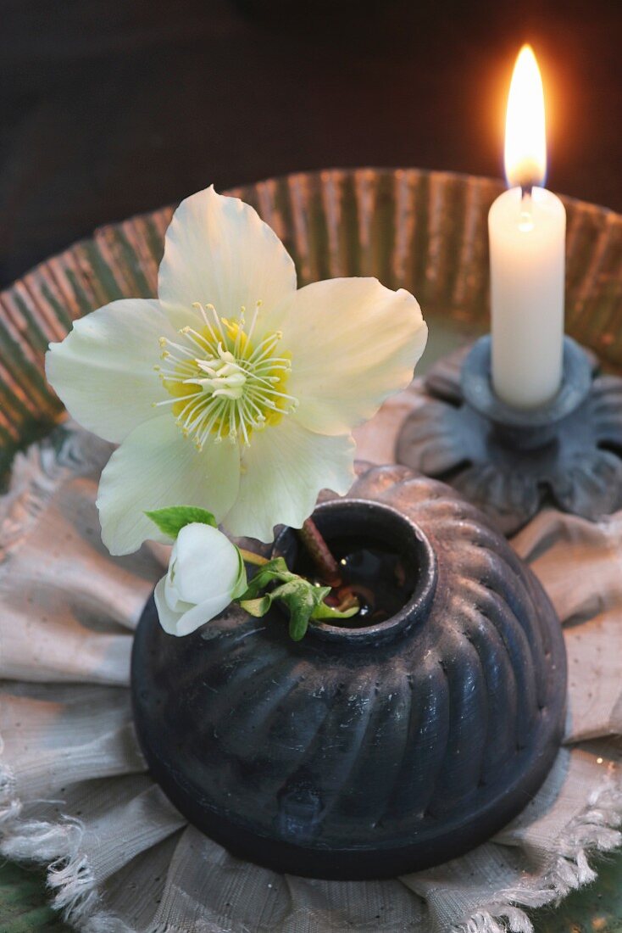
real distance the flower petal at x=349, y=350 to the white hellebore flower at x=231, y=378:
28 mm
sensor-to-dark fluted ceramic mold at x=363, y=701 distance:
432 mm
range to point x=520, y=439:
541 mm
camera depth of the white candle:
500 mm
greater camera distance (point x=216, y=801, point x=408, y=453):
Point x=408, y=453
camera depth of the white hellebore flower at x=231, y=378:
386 mm
